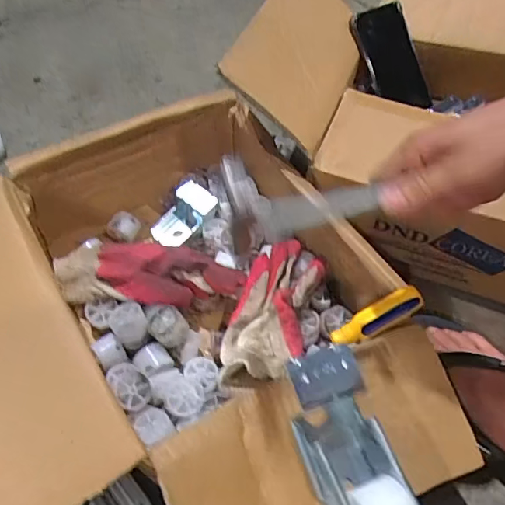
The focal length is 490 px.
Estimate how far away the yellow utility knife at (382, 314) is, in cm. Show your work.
Edge pixels: (332, 343), (419, 292)
Real size across the view ≈ 8.9 cm
Apparent size = √((419 − 332)² + (343 − 292)²) = 101 px
Distance from the camera = focal length × real size ÷ apparent size = 490 × 8.9 ÷ 101 = 43.2 cm
